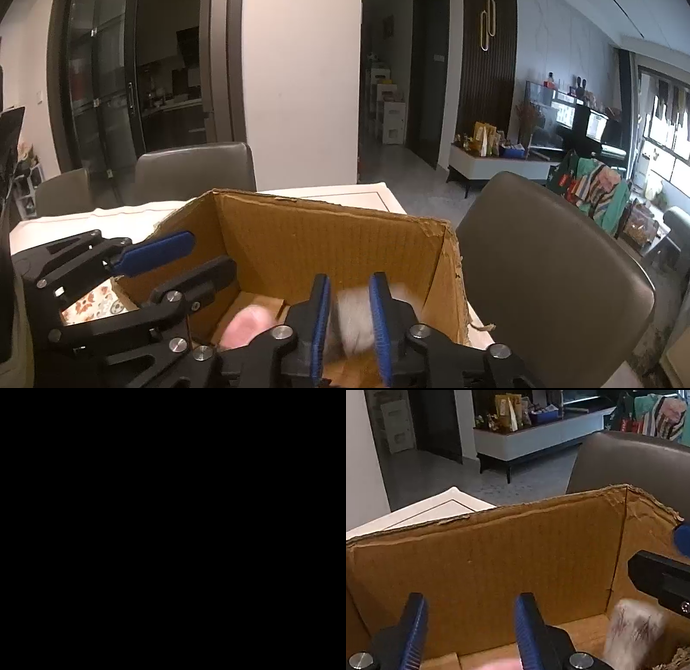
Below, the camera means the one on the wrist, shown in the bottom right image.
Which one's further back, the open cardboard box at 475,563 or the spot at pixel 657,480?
spot at pixel 657,480
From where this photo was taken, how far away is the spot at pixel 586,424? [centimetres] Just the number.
280.1
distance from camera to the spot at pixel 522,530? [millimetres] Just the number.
233
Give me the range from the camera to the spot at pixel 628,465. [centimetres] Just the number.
45.8
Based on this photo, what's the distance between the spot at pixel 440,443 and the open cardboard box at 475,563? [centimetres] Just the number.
307.7
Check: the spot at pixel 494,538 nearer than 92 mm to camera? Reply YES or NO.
NO
